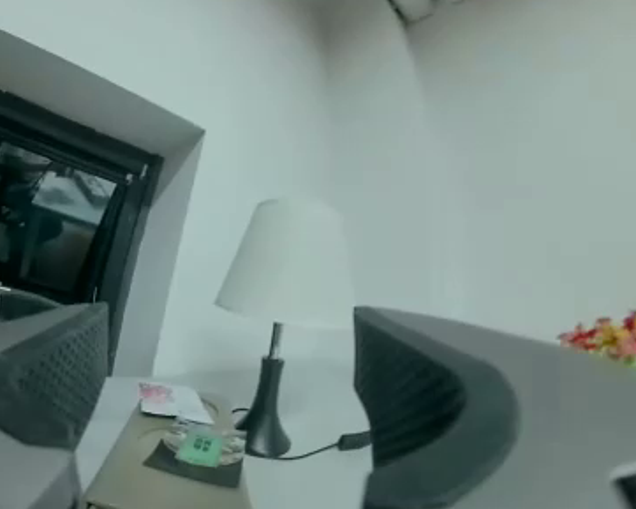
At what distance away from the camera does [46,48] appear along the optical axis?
243mm

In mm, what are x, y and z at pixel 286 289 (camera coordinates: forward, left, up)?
(335, 37, -43)

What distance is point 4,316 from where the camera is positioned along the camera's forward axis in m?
0.14

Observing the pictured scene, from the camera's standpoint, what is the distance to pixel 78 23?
0.28 m

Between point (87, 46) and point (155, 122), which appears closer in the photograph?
point (87, 46)

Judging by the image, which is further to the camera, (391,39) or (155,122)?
(391,39)

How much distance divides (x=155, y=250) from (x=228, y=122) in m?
0.43

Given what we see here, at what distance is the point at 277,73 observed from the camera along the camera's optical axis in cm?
88.7

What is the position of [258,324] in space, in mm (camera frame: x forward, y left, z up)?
(780, 164, -208)

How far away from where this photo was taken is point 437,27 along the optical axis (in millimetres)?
1128

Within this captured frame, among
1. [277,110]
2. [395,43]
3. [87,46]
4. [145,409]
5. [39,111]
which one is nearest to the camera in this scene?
[145,409]

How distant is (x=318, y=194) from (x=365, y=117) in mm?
418

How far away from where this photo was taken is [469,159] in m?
1.05

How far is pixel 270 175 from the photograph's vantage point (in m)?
0.82

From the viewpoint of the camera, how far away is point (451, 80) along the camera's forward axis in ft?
3.60

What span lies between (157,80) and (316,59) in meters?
0.97

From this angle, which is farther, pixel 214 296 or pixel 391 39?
pixel 391 39

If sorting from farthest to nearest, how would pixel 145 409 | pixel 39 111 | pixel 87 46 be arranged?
pixel 39 111
pixel 87 46
pixel 145 409

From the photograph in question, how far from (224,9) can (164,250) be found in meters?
0.90

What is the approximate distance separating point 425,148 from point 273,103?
580mm

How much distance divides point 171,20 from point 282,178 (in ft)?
2.08

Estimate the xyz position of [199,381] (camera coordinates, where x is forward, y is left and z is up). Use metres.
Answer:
(0.572, 0.246, -0.304)

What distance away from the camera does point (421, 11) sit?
1.13 metres
